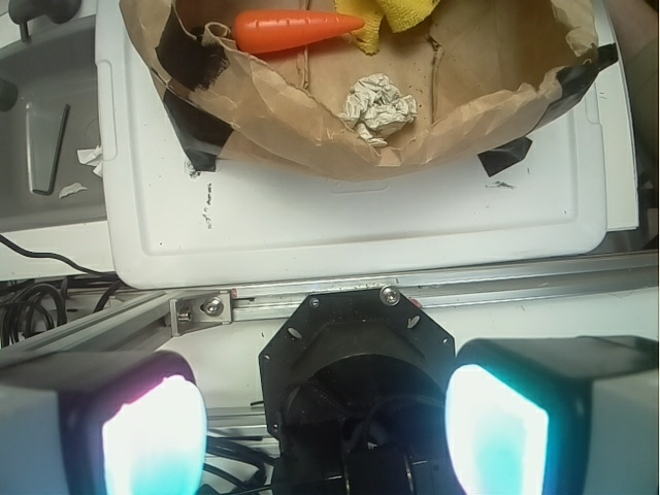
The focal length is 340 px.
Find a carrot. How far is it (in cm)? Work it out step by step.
Location: (262, 31)
Edge pixels: (233, 32), (360, 28)
Span in the image = √((360 - 233)² + (32 - 28)²) = 127 px
True span ≈ 9.7 cm
Distance = focal length · true span / span in the image = 340 · 9.7 / 127 = 26.0 cm
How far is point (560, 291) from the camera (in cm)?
28.1
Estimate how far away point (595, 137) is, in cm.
27.9
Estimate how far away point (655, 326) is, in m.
0.280
